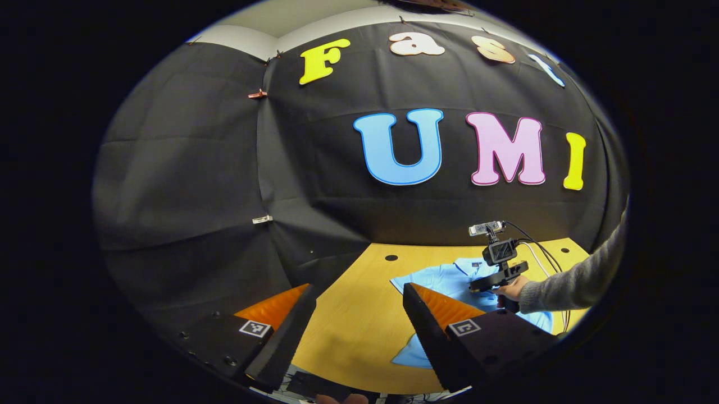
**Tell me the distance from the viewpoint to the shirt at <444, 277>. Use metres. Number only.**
0.524

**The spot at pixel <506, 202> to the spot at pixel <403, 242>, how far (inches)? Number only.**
19.9

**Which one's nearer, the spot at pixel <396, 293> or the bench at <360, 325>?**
bench at <360, 325>

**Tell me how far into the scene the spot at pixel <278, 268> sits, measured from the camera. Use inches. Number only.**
29.7

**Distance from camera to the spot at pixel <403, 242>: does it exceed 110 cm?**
Nope.

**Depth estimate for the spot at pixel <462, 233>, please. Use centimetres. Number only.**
67.4

